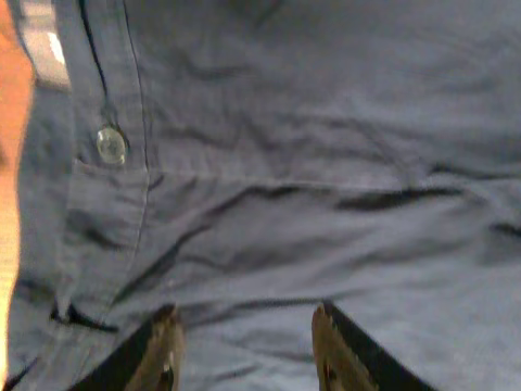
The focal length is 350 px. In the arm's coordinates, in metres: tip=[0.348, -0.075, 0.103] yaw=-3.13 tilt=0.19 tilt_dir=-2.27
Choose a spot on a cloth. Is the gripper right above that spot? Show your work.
Cloth: pixel (333, 163)
Spot straight below the gripper: (222, 197)
Gap right in the picture ~ 0.064 m
Gap up in the picture ~ 0.017 m
Picture right, in the arm's axes = (cos(yaw), sin(yaw)) = (cos(-3.13), sin(-3.13)) = (-1.000, -0.012)
Picture up, in the arm's axes = (-sin(yaw), cos(yaw)) = (0.012, -1.000)
Move = gap right * picture right + gap up * picture up = 0.064 * (-1.000, -0.012) + 0.017 * (0.012, -1.000) = (-0.064, -0.018) m
Target = tip + move = (0.348, -0.075) + (-0.064, -0.018) = (0.284, -0.093) m
Length of the move = sqrt((-0.064)**2 + (-0.018)**2) = 0.066 m
Lined up (within 0.02 m)? 0.066 >= 0.02, so no
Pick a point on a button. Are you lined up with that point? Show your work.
Button: pixel (111, 146)
Spot straight below the gripper: (222, 197)
Gap right in the picture ~ -0.059 m
Gap up in the picture ~ 0.029 m
Picture right, in the arm's axes = (cos(yaw), sin(yaw)) = (cos(-3.13), sin(-3.13)) = (-1.000, -0.012)
Picture up, in the arm's axes = (-sin(yaw), cos(yaw)) = (0.012, -1.000)
Move = gap right * picture right + gap up * picture up = -0.059 * (-1.000, -0.012) + 0.029 * (0.012, -1.000) = (0.059, -0.028) m
Target = tip + move = (0.348, -0.075) + (0.059, -0.028) = (0.407, -0.103) m
Length of the move = sqrt(0.059**2 + (-0.028)**2) = 0.065 m
Lined up (within 0.02 m)? 0.065 >= 0.02, so no
